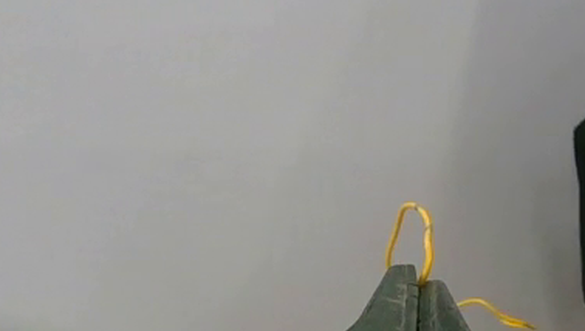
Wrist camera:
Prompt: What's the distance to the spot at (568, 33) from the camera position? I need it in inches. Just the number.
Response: 33.6

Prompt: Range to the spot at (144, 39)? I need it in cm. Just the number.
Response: 70.9

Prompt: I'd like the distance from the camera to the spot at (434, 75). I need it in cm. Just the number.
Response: 80.4

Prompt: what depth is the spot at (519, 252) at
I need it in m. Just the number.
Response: 0.865

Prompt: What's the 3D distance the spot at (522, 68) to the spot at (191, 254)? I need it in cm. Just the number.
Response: 47.0

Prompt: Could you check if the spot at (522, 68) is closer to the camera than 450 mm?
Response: no

